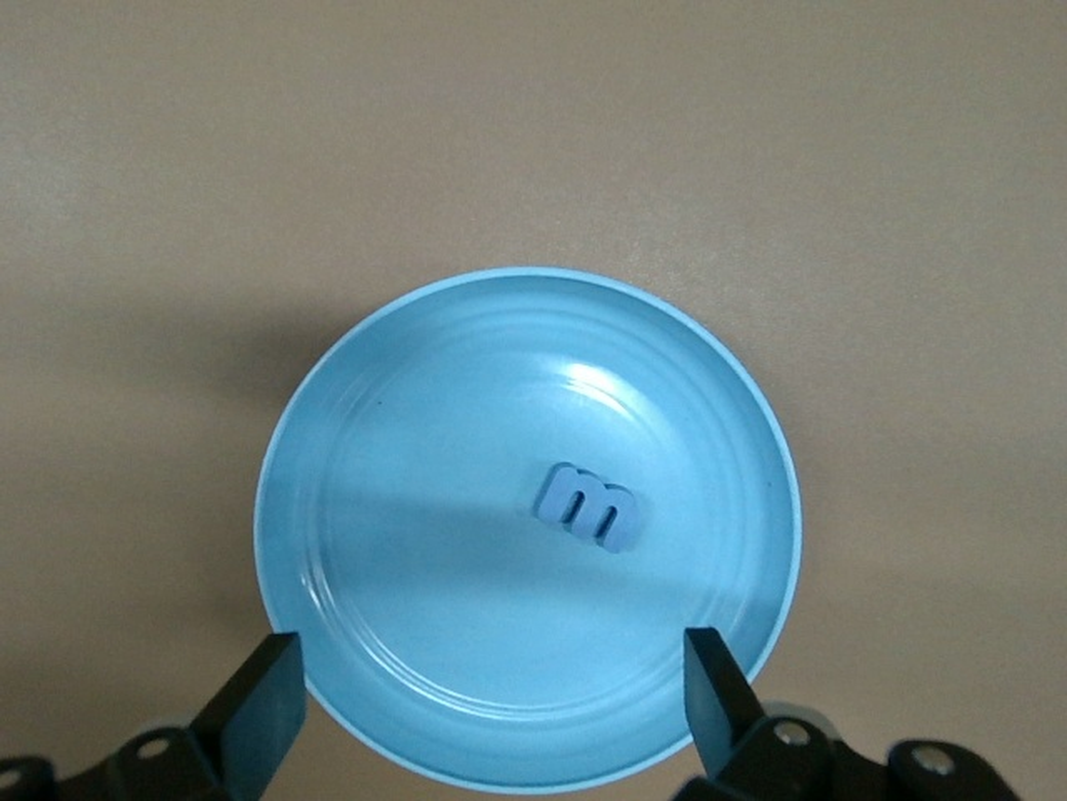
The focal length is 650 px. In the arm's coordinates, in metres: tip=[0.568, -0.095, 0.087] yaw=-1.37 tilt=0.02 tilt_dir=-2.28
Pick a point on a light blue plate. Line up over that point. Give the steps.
Light blue plate: at (527, 476)
Where the gripper would land: (504, 528)
Gap right in the picture ≈ 0.009 m
Gap up in the picture ≈ 0.021 m
Picture right, in the arm's axes = (cos(yaw), sin(yaw)) = (cos(-1.37), sin(-1.37)) = (0.199, -0.980)
Picture up, in the arm's axes = (-sin(yaw), cos(yaw)) = (0.980, 0.199)
Move = gap right × picture right + gap up × picture up = 0.009 × (0.199, -0.980) + 0.021 × (0.980, 0.199) = (0.022, -0.005) m
Goal = tip + move = (0.568, -0.095) + (0.022, -0.005) = (0.590, -0.100) m
Distance to move = √(0.022² + (-0.005)²) = 0.023 m
Lined up already (within 0.02 m)? 0.023 ≥ 0.02, so no
